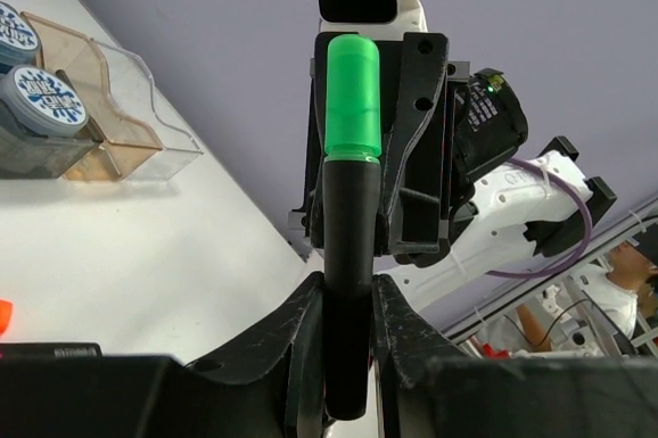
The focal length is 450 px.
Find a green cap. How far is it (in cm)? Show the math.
Pixel: (353, 68)
Endpoints: (352, 35), (352, 159)
Apparent size = 159 - 35 = 124 px
Physical size ~ 3.5 cm
Depth = focal length * physical size / apparent size = 450 * 3.5 / 124 = 12.7 cm
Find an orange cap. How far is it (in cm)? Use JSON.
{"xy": [6, 307], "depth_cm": 30.3}
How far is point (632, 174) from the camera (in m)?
0.762
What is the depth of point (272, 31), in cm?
72.3
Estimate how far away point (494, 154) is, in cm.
29.2
